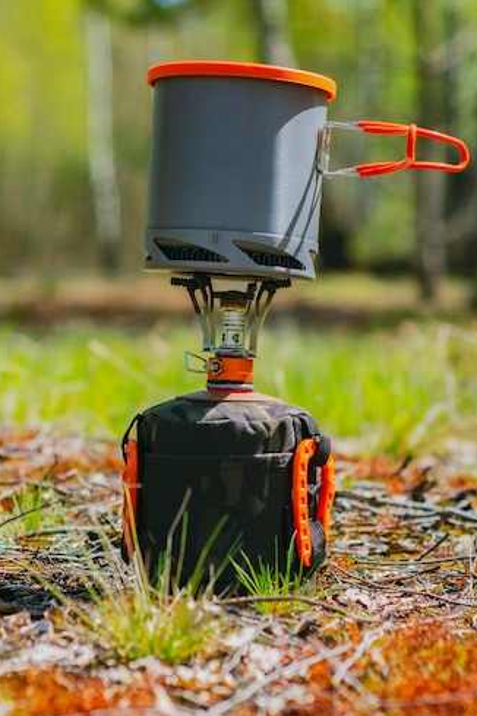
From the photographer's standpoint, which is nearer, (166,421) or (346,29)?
(166,421)

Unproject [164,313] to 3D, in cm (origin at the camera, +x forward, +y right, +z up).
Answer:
(1281, -88, 53)

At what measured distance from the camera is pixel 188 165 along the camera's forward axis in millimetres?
2260

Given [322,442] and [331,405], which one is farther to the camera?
[331,405]

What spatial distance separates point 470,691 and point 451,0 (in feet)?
40.0

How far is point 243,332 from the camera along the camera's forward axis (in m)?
2.45

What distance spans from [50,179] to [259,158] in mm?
28845

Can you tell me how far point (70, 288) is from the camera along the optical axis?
1644 centimetres

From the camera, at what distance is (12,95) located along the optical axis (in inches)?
1047

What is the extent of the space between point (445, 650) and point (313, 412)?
2.57 m

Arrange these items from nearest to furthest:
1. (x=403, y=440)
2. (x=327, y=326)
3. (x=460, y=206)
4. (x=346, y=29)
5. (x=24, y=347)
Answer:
(x=403, y=440) < (x=24, y=347) < (x=327, y=326) < (x=460, y=206) < (x=346, y=29)

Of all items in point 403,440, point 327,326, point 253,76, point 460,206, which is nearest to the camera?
point 253,76

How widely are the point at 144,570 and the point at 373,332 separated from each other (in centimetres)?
627

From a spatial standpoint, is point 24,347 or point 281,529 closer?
point 281,529

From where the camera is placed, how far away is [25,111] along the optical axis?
2738cm

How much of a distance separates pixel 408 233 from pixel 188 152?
1985 cm

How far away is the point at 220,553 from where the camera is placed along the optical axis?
2.26 m

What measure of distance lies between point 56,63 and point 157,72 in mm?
25924

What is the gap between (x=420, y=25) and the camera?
979cm

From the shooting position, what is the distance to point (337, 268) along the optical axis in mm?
16265

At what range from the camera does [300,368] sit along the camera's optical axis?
5.13 meters

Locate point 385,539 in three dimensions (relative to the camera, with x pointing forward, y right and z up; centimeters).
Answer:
(286, 39, -48)

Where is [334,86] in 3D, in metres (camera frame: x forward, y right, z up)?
(2.32, 0.21, 0.58)
